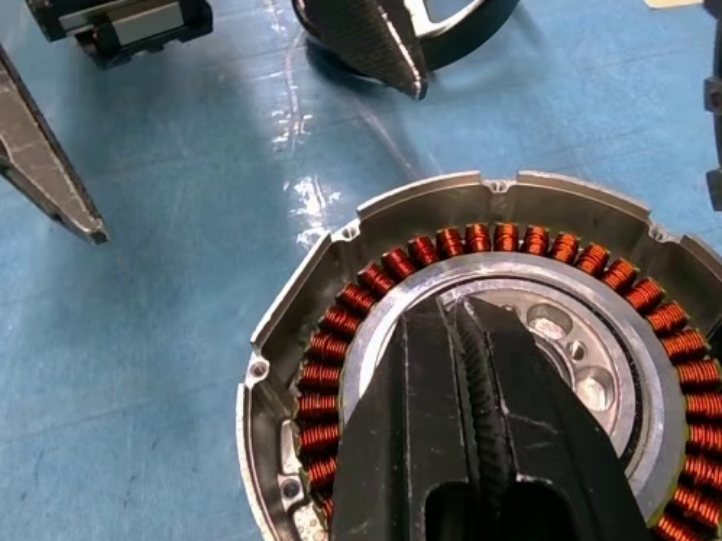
Estimate the distance from the camera to the spot at (499, 266).
4.6 in

So how far is the spot at (499, 266) from the spot at (619, 412)?
1.4 in

Report the depth difference of the spot at (287, 187) with respect to the spot at (485, 248).
2.3 in

